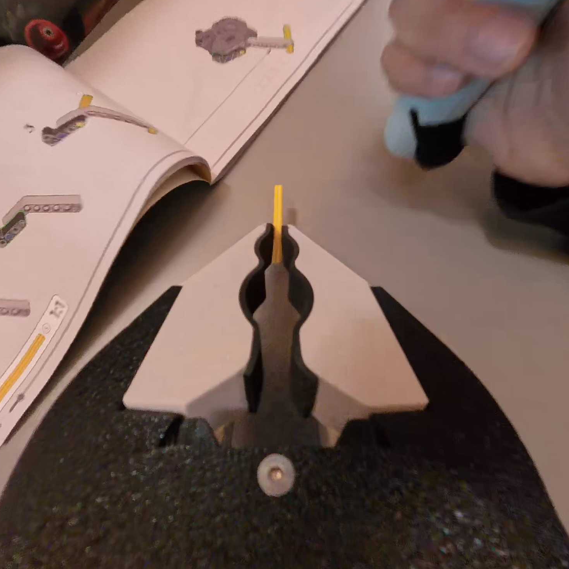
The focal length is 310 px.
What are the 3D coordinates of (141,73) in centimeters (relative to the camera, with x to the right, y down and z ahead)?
(-9.2, -13.7, 18.9)

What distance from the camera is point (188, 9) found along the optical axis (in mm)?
203

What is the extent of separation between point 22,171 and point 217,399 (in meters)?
0.155

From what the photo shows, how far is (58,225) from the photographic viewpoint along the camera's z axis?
0.465 ft

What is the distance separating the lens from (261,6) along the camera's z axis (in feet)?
0.678

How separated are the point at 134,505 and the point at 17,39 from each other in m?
0.242

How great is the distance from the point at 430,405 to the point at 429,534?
0.081 ft

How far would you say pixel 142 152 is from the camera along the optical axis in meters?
0.136

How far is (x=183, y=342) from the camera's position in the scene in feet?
0.258

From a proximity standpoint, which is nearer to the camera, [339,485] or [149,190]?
[339,485]

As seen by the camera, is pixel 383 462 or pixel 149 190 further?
pixel 149 190

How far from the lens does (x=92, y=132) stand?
0.139 meters

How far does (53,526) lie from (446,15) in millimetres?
142

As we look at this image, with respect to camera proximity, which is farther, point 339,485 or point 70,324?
point 70,324

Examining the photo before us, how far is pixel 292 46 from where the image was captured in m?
0.200

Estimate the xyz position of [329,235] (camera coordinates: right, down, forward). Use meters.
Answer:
(0.026, -0.028, 0.175)

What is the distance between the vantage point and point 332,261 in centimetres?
10.8

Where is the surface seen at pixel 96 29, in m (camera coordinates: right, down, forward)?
(-0.130, -0.177, 0.199)

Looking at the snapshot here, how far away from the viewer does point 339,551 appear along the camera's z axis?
0.045 m

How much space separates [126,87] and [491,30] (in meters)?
0.198

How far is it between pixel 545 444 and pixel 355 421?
0.503 ft
